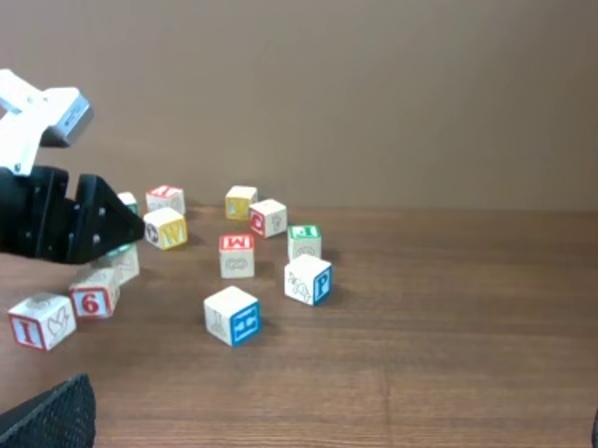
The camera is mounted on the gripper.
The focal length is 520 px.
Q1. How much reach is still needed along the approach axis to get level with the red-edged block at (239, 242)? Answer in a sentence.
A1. Only counting the approach direction, the red-edged block at (239, 242) is forward of the fingertip plane by 359 mm.

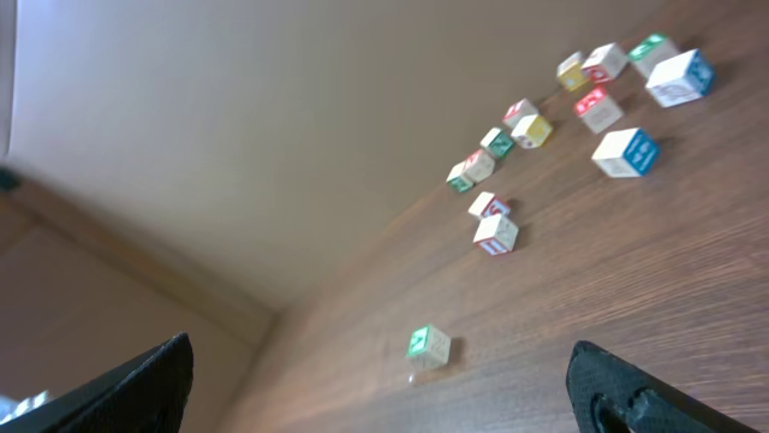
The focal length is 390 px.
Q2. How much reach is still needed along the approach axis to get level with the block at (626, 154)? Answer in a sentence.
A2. Only counting the approach direction, the block at (626, 154) is forward of the fingertip plane by 238 mm.

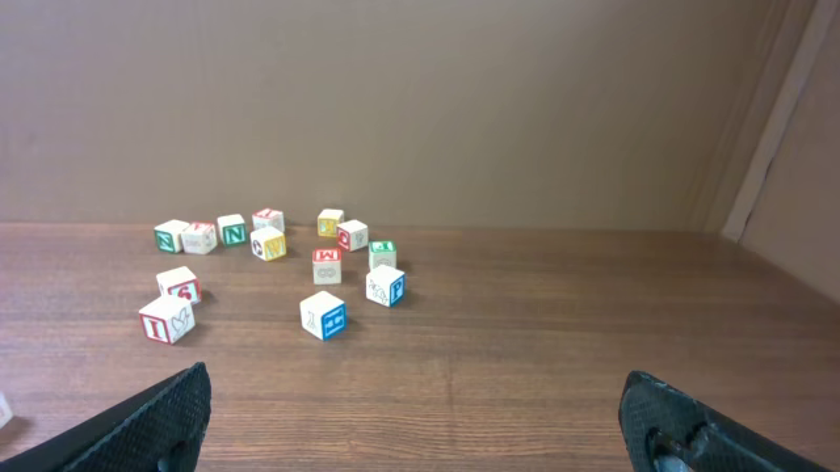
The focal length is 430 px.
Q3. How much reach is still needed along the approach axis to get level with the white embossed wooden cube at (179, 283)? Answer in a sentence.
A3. Only counting the approach direction, the white embossed wooden cube at (179, 283) is forward of the fingertip plane by 289 mm.

